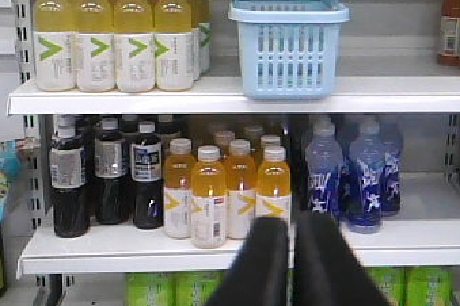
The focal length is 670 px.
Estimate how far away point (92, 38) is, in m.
1.10
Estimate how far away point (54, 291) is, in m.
1.52
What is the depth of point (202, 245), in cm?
121.5
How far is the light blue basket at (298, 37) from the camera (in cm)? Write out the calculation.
Physical span: about 16.6 cm
Opposite edges: (238, 37), (339, 37)
Apparent span = 339 - 238 = 101 px
Distance = focal length * physical span / apparent span = 670 * 16.6 / 101 = 110.1 cm
